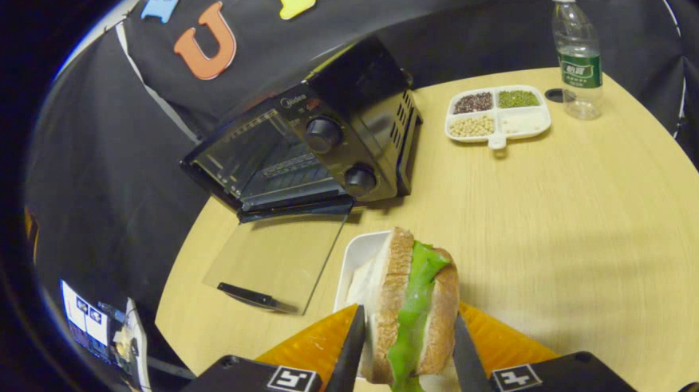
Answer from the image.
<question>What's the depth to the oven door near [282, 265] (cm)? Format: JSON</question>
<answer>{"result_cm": 36.4}</answer>
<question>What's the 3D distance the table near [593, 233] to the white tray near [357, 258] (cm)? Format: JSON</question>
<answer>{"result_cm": 23.2}</answer>
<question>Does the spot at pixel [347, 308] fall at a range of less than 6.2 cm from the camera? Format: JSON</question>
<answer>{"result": false}</answer>
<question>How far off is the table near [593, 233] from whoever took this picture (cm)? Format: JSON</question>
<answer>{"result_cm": 14.8}</answer>
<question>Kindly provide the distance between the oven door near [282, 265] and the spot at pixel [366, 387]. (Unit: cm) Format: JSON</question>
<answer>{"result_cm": 23.4}</answer>
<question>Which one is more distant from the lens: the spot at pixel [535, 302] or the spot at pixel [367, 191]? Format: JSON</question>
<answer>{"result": "spot at pixel [367, 191]"}</answer>
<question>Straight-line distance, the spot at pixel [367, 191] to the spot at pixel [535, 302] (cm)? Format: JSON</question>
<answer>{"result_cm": 21.4}</answer>
